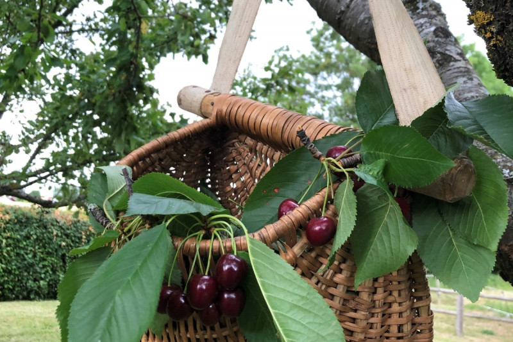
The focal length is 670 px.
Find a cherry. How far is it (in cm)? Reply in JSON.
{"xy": [230, 271], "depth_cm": 41.8}
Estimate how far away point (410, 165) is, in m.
0.431
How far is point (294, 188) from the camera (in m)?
0.498
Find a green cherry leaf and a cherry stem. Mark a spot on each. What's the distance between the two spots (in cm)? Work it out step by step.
Green cherry leaf: at (450, 251), depth ≈ 45.8 cm
Cherry stem: at (177, 256), depth ≈ 44.6 cm
Gap in the image plane ≈ 18.7 cm
Depth gap = 45.8 - 44.6 = 1.2 cm
Total distance = √(gap in the image plane² + depth gap²) = √(18.7² + 1.2²) = 18.7 cm
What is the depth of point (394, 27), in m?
0.496
